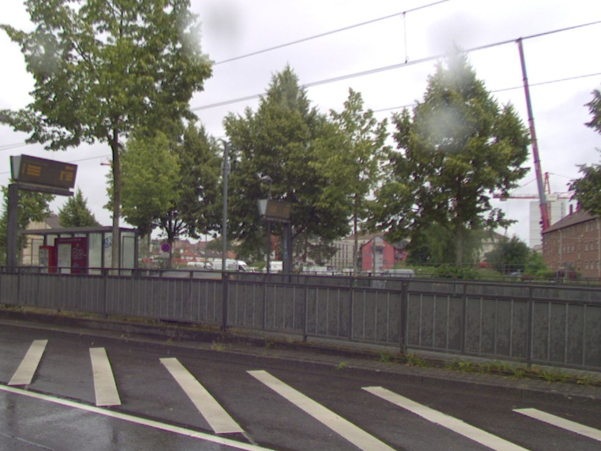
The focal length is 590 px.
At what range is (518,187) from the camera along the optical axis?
31.6m

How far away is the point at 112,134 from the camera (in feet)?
36.5

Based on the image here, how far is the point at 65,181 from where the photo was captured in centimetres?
1381

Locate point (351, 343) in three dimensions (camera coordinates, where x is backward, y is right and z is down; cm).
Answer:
(-856, 69, 161)

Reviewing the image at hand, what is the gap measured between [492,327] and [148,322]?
18.5 feet

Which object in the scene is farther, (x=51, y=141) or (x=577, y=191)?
(x=577, y=191)

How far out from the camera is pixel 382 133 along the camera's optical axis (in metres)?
21.2

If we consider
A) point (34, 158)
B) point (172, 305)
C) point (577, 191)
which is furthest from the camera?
point (577, 191)

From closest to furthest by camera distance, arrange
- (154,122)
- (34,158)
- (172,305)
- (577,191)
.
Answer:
(172,305) < (154,122) < (34,158) < (577,191)

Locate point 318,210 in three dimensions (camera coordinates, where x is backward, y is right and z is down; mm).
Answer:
(-35366, 894, -833)

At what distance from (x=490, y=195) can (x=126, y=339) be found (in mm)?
25561

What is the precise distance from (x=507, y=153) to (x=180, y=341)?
22629 mm

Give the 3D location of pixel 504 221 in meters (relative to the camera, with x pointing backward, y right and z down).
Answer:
(-31.74, 9.80, -0.12)

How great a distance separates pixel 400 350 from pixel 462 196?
81.6ft

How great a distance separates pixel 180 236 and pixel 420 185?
16.9 metres

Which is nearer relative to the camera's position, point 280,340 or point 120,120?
point 280,340

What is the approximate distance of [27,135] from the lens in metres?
11.6

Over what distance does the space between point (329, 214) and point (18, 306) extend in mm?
24150

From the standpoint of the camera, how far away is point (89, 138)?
412 inches

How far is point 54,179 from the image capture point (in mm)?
13536

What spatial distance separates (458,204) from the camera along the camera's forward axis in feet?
105

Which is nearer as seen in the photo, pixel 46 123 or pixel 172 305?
pixel 172 305

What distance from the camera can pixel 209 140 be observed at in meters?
42.0
